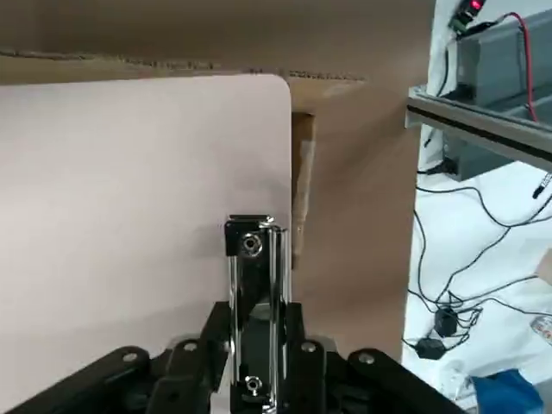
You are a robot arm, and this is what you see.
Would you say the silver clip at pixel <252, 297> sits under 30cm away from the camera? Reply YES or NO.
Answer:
YES
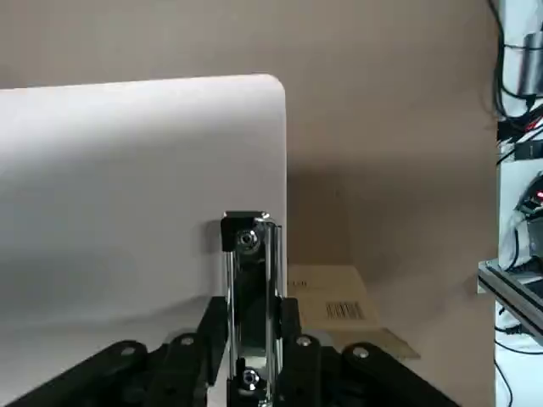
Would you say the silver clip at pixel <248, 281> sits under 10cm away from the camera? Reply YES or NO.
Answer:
NO
